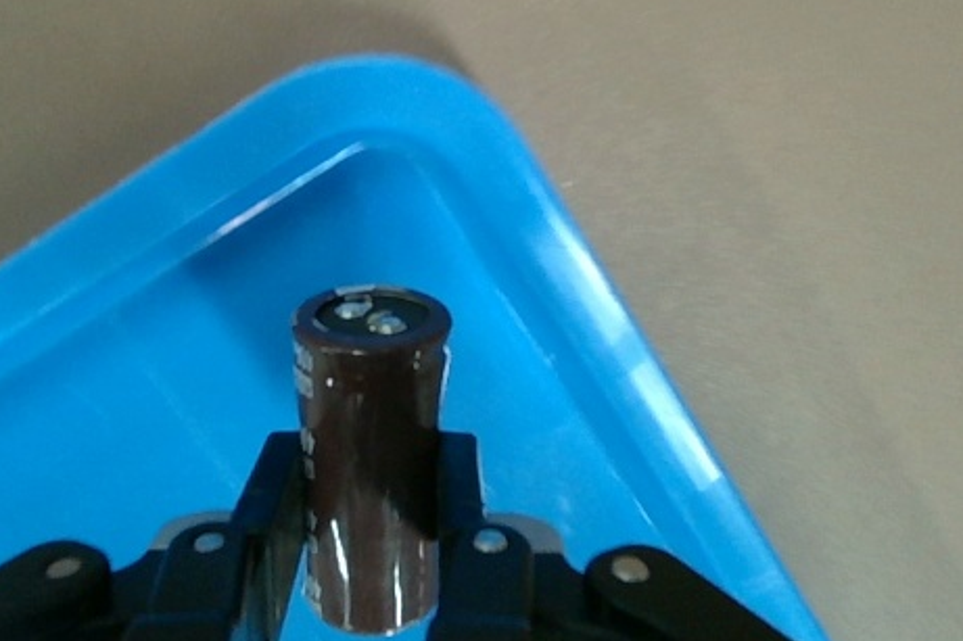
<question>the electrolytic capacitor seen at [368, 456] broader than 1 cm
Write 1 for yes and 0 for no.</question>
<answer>1</answer>
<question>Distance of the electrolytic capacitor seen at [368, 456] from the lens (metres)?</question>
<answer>0.142 m</answer>
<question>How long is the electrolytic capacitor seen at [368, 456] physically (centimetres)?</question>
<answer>6.6 cm</answer>
